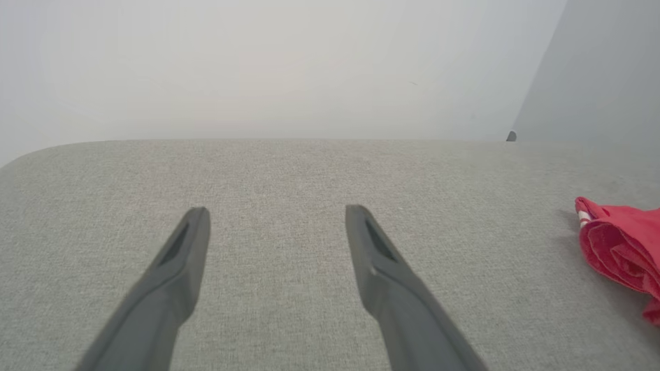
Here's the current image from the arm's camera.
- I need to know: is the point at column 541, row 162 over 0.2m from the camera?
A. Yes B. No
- A
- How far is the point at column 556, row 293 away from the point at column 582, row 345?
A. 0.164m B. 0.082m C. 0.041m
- C
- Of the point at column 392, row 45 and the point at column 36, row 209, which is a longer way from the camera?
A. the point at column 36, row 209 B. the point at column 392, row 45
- B
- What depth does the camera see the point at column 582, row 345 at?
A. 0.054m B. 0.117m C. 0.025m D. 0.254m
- D
